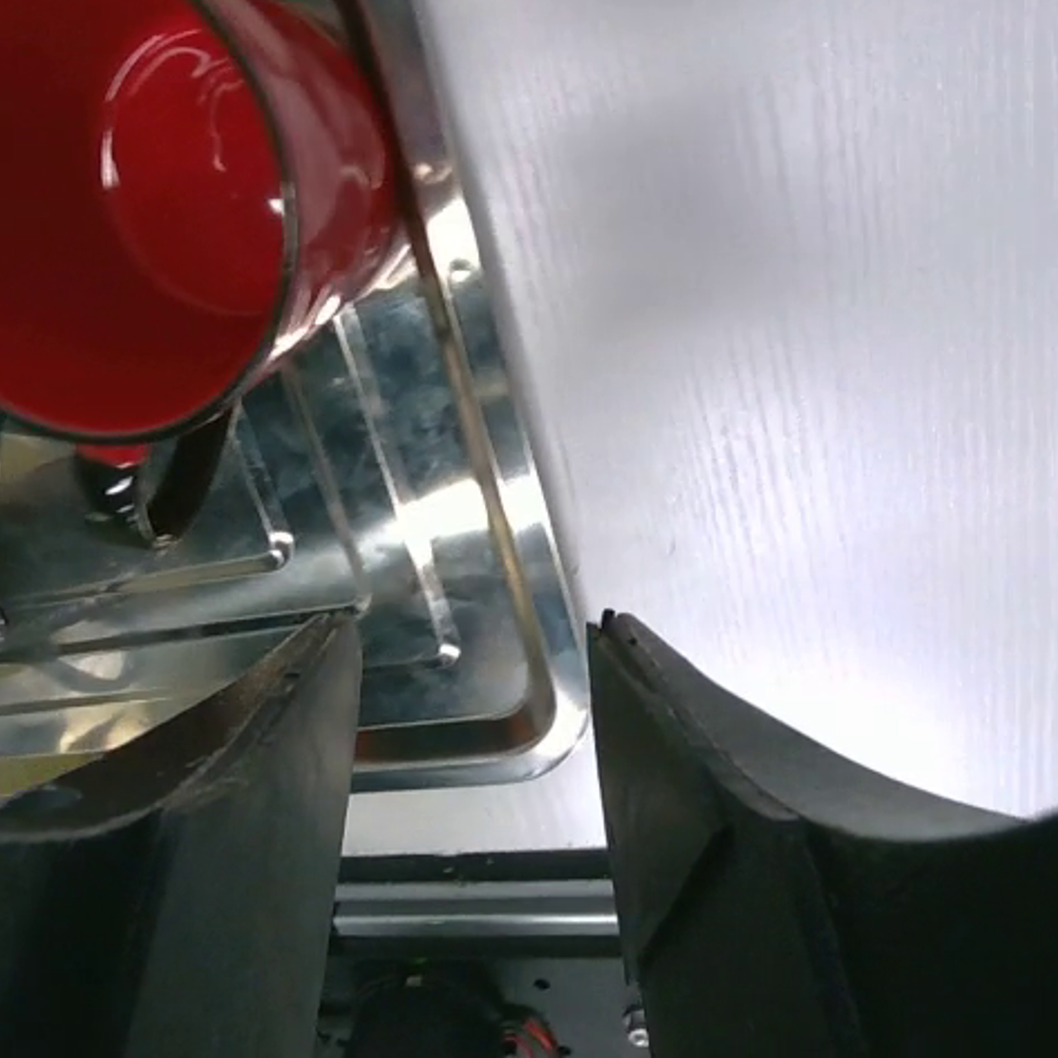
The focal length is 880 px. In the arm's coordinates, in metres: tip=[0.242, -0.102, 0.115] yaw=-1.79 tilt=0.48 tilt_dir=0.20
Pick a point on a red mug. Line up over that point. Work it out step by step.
Red mug: pixel (79, 197)
Where the gripper would land: (556, 437)
Gap right in the picture ~ -0.111 m
Gap up in the picture ~ 0.063 m
Picture right, in the arm's axes = (cos(yaw), sin(yaw)) = (cos(-1.79), sin(-1.79)) = (-0.217, -0.976)
Picture up, in the arm's axes = (-sin(yaw), cos(yaw)) = (0.976, -0.217)
Move = gap right * picture right + gap up * picture up = -0.111 * (-0.217, -0.976) + 0.063 * (0.976, -0.217) = (0.086, 0.095) m
Target = tip + move = (0.242, -0.102) + (0.086, 0.095) = (0.328, -0.007) m
Distance to move = sqrt(0.086**2 + 0.095**2) = 0.128 m
Already lined up (within 0.02 m)? 0.128 >= 0.02, so no
